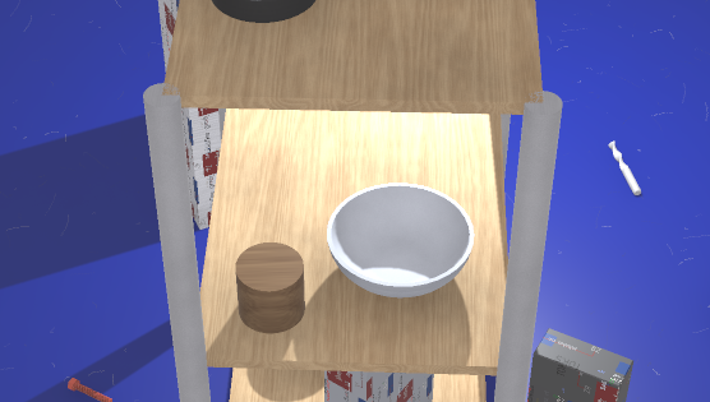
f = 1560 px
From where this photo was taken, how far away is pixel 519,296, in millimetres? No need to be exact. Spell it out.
Nine hundred twenty-eight millimetres

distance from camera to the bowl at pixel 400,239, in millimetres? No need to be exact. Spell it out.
One thousand sixty-four millimetres

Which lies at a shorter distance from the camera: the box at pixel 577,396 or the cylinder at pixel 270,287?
The cylinder

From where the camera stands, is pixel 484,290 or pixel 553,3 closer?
Pixel 484,290

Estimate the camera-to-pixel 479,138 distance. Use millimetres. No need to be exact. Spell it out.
One thousand one hundred forty-six millimetres

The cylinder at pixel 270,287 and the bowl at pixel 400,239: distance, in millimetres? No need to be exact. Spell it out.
One hundred twenty-two millimetres

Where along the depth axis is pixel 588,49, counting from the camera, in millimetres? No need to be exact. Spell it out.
One thousand five hundred eighty-eight millimetres

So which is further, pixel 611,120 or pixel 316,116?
Pixel 611,120

